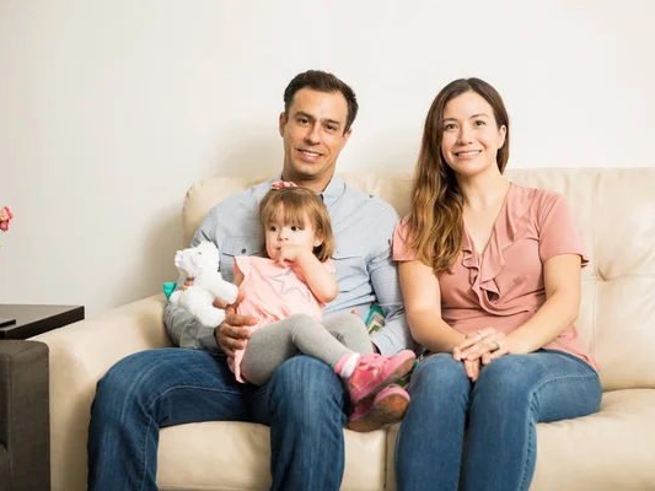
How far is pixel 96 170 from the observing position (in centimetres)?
276

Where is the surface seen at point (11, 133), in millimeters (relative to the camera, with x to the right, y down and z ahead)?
(-1138, -405, 2818)

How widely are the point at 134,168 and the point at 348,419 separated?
4.68ft

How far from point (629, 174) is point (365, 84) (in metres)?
0.87

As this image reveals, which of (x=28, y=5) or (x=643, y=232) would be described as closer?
(x=643, y=232)

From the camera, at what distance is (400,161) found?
100.0 inches

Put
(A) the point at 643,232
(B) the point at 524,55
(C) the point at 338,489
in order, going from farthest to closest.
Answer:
(B) the point at 524,55 > (A) the point at 643,232 > (C) the point at 338,489

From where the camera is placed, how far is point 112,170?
2.75m

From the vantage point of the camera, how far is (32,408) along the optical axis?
1666 mm

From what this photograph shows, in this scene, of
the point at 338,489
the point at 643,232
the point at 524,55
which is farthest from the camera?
the point at 524,55

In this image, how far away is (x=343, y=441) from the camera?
1577 mm

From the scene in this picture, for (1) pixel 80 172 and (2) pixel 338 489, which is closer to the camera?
(2) pixel 338 489

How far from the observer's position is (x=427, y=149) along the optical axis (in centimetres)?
205

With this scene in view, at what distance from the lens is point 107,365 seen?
1.81 meters

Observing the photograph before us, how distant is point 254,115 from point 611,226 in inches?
47.2

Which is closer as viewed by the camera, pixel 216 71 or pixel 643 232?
pixel 643 232

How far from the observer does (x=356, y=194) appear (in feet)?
7.21

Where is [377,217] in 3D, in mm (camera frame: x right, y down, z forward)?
(137, -75, 2121)

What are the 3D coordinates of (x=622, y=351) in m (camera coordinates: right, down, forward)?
(0.75, 0.27, 2.00)

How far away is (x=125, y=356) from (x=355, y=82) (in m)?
1.19

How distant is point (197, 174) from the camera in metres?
2.69

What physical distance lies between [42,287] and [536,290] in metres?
1.81

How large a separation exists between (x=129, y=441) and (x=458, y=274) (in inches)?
34.0
